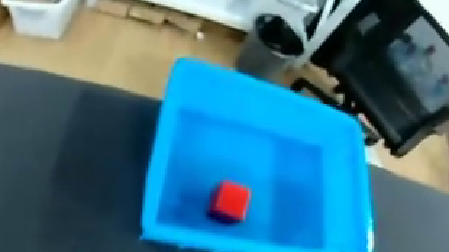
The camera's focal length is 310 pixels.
**Question:** Could you tell me the width of the red cube at pixel [228, 200]? Use m.
**Answer:** ~0.038 m

